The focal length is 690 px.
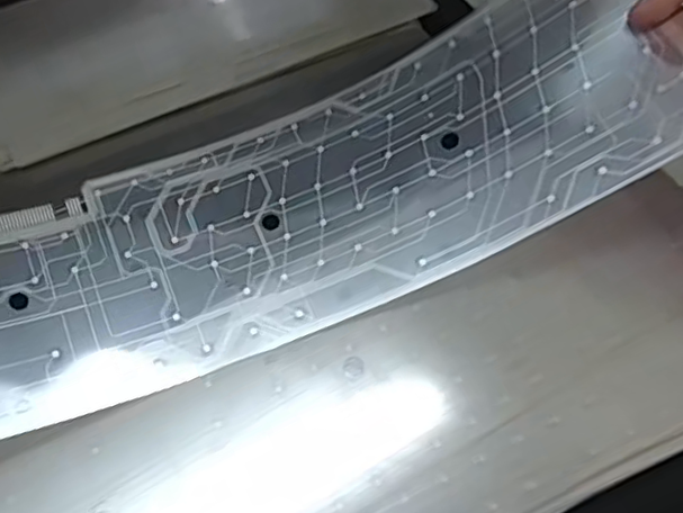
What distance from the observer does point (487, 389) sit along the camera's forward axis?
31.8 centimetres

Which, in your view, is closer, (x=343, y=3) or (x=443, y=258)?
(x=443, y=258)

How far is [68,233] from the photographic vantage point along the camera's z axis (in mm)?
322

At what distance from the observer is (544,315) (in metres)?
0.337

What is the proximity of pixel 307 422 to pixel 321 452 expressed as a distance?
1.4 centimetres

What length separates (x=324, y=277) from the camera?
328 mm

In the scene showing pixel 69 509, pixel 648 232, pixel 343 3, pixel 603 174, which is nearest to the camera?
pixel 69 509

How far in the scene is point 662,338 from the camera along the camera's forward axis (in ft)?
1.112

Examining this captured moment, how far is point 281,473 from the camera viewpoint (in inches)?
11.33

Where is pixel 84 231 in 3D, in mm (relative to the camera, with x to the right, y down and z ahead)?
(-125, -12, 325)

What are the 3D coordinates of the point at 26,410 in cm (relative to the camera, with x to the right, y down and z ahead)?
(-13.6, 6.6, 28.2)

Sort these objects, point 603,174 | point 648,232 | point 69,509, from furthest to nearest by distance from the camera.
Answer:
point 648,232 → point 603,174 → point 69,509

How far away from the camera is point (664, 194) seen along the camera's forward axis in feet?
1.236

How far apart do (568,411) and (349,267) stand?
113mm

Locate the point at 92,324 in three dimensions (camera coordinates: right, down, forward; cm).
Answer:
(-11.5, 3.1, 30.8)

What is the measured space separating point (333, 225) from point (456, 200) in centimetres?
5.8

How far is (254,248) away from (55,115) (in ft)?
0.540

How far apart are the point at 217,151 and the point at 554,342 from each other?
18.5 centimetres

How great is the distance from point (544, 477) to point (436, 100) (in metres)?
0.179

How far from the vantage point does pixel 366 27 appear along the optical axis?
458 mm

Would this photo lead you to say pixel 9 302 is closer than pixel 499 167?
Yes

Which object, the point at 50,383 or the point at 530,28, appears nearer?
the point at 50,383

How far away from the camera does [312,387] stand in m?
0.308
